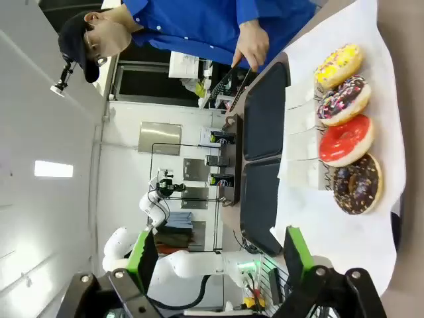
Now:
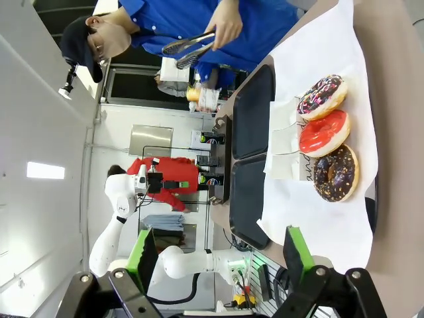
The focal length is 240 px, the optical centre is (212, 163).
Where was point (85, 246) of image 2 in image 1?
[94, 245]
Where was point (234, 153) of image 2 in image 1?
[245, 154]
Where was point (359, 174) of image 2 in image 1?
[382, 186]
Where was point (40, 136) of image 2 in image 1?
[48, 134]
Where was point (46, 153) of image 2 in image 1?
[54, 151]
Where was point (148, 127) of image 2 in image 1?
[157, 124]
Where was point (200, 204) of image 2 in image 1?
[209, 201]
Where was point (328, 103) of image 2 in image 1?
[351, 108]
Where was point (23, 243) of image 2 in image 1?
[31, 242]
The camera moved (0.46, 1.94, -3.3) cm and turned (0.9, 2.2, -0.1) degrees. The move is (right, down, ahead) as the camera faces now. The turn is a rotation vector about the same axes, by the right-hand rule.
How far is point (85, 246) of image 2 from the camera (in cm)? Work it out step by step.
In image 1: (94, 245)
Lens distortion: too large to triangulate
Depth by eye ≈ 417.8 cm
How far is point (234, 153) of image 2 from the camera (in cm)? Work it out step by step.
In image 1: (245, 154)
Lens distortion: small
Without the rotation = (245, 154) rotated by (-0.9, -2.2, 0.1) degrees = (236, 158)
Shift in y = 158 - 153 = 5 px, too small to triangulate
Depth by eye ≈ 90.5 cm
